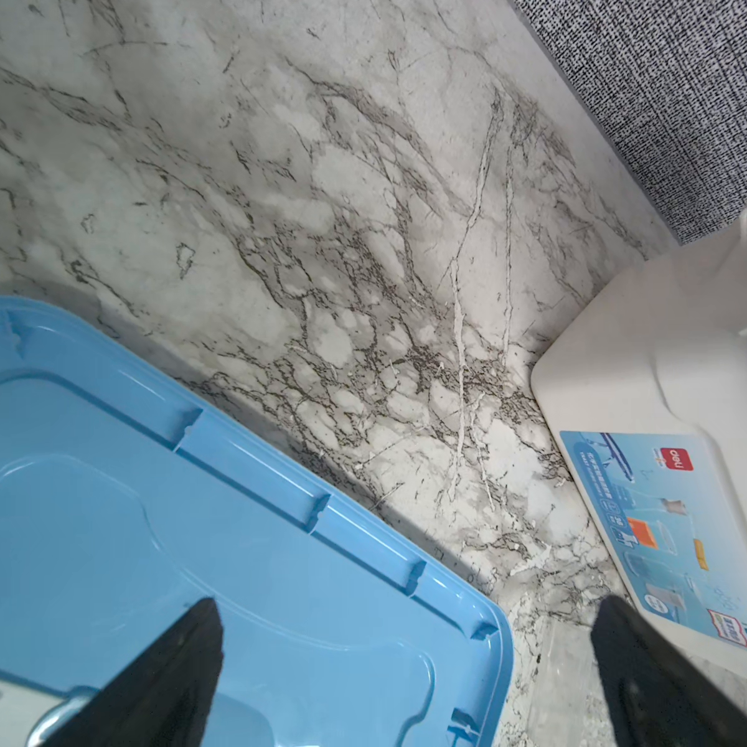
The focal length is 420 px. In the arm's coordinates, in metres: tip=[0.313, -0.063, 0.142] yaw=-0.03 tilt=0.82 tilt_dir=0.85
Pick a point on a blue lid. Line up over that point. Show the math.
Blue lid: pixel (30, 499)
Where the gripper would land: (249, 528)
Gap right in the picture ≈ -0.081 m
Gap up in the picture ≈ 0.019 m
Picture right, in the arm's axes = (cos(yaw), sin(yaw)) = (cos(-0.03), sin(-0.03)) = (1.000, -0.030)
Picture up, in the arm's axes = (-sin(yaw), cos(yaw)) = (0.030, 1.000)
Move = gap right × picture right + gap up × picture up = -0.081 × (1.000, -0.030) + 0.019 × (0.030, 1.000) = (-0.080, 0.021) m
Goal = tip + move = (0.313, -0.063) + (-0.080, 0.021) = (0.233, -0.042) m
Distance to move = √((-0.080)² + 0.021²) = 0.083 m
Lined up before moving (within 0.02 m)? 0.083 ≥ 0.02, so no
